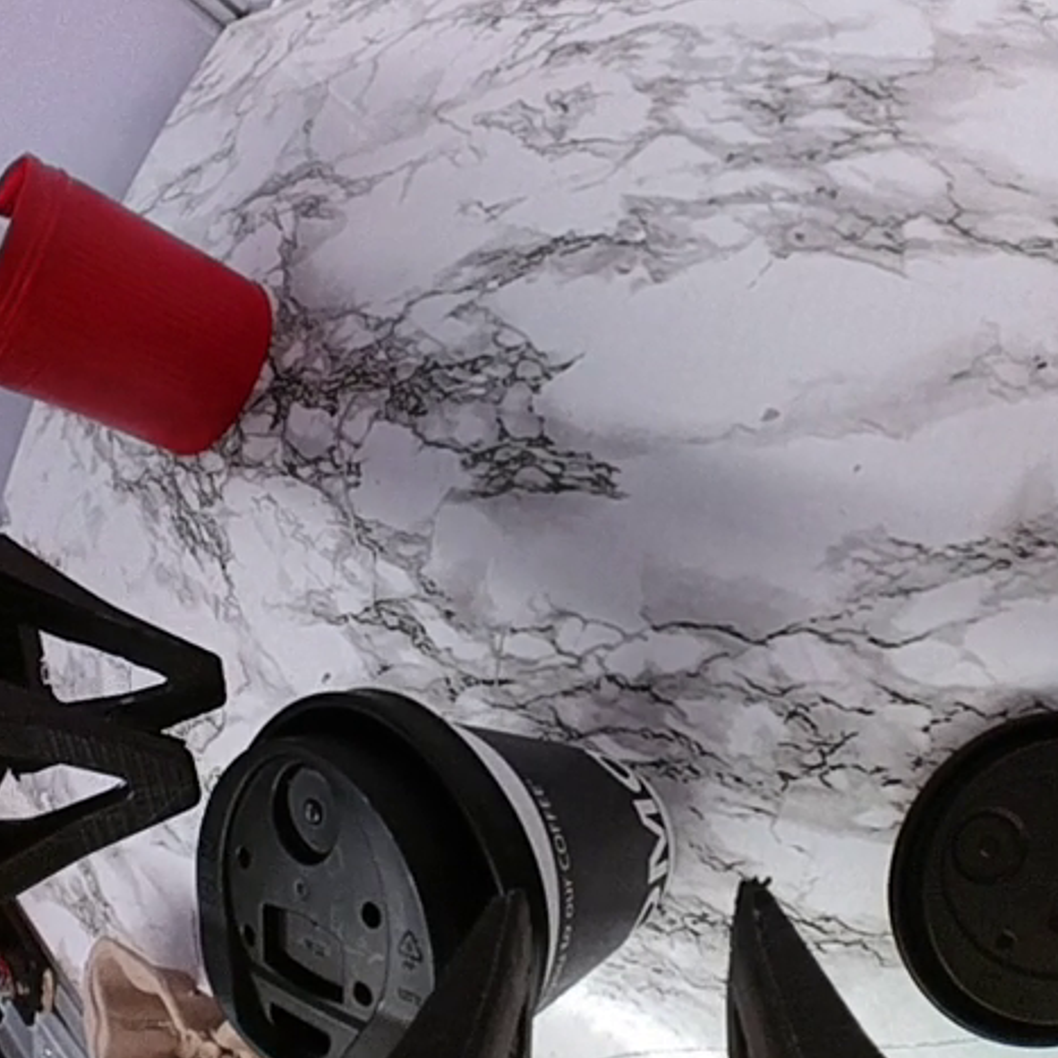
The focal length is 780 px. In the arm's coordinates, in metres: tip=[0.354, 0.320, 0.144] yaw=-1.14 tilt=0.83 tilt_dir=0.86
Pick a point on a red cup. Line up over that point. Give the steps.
Red cup: pixel (103, 318)
Going straight down, the gripper lands at: (816, 828)
Offset right in the image ~ -0.267 m
Offset up in the image ~ 0.197 m
Image right, in the arm's axes = (cos(yaw), sin(yaw)) = (cos(-1.14), sin(-1.14)) = (0.418, -0.909)
Image up, in the arm's axes = (-sin(yaw), cos(yaw)) = (0.909, 0.418)
Move = offset right * image right + offset up * image up = -0.267 * (0.418, -0.909) + 0.197 * (0.909, 0.418) = (0.067, 0.325) m
Target = tip + move = (0.354, 0.320) + (0.067, 0.325) = (0.421, 0.645) m
Distance to move = sqrt(0.067**2 + 0.325**2) = 0.332 m
Lined up to begin with (within 0.02 m)? 0.332 >= 0.02, so no
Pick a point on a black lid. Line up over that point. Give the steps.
Black lid: pixel (1054, 850)
Going straight down, the gripper lands at: (816, 828)
Offset right in the image ~ 0.065 m
Offset up in the image ~ -0.007 m
Image right, in the arm's axes = (cos(yaw), sin(yaw)) = (cos(-1.14), sin(-1.14)) = (0.418, -0.909)
Image up, in the arm's axes = (-sin(yaw), cos(yaw)) = (0.909, 0.418)
Move = offset right * image right + offset up * image up = 0.065 * (0.418, -0.909) + (-0.007) * (0.909, 0.418) = (0.021, -0.062) m
Target = tip + move = (0.354, 0.320) + (0.021, -0.062) = (0.375, 0.258) m
Distance to move = sqrt(0.021**2 + (-0.062)**2) = 0.065 m
Lined up to begin with (within 0.02 m)? 0.065 >= 0.02, so no
